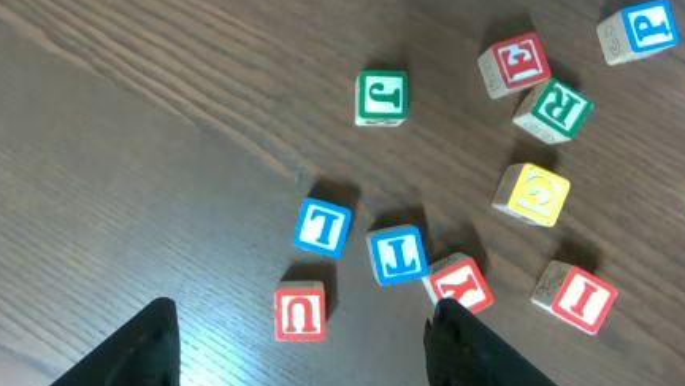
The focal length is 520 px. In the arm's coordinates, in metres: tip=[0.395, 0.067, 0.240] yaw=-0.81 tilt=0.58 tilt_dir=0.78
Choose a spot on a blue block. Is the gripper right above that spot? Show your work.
Blue block: at (324, 218)
Spot straight below the gripper: (301, 246)
Gap right in the image ≈ 0.014 m
Gap up in the image ≈ 0.017 m
Image right, in the arm's axes = (cos(yaw), sin(yaw)) = (cos(-0.81), sin(-0.81)) = (0.689, -0.724)
Image up, in the arm's axes = (-sin(yaw), cos(yaw)) = (0.724, 0.689)
Move = gap right * image right + gap up * image up = 0.014 * (0.689, -0.724) + 0.017 * (0.724, 0.689) = (0.022, 0.002) m
Goal = tip + move = (0.395, 0.067) + (0.022, 0.002) = (0.417, 0.069) m
Length of the move = sqrt(0.022^2 + 0.002^2) = 0.022 m
Lined up (within 0.02 m)? 0.022 >= 0.02, so no
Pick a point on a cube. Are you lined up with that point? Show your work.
Cube: at (574, 296)
Spot straight below the gripper: (301, 246)
Gap right in the image ≈ 0.162 m
Gap up in the image ≈ -0.027 m
Image right, in the arm's axes = (cos(yaw), sin(yaw)) = (cos(-0.81), sin(-0.81)) = (0.689, -0.724)
Image up, in the arm's axes = (-sin(yaw), cos(yaw)) = (0.724, 0.689)
Move = gap right * image right + gap up * image up = 0.162 * (0.689, -0.724) + (-0.027) * (0.724, 0.689) = (0.092, -0.136) m
Goal = tip + move = (0.395, 0.067) + (0.092, -0.136) = (0.487, -0.069) m
Length of the move = sqrt(0.092^2 + (-0.136)^2) = 0.164 m
Lined up (within 0.02 m)? 0.164 >= 0.02, so no
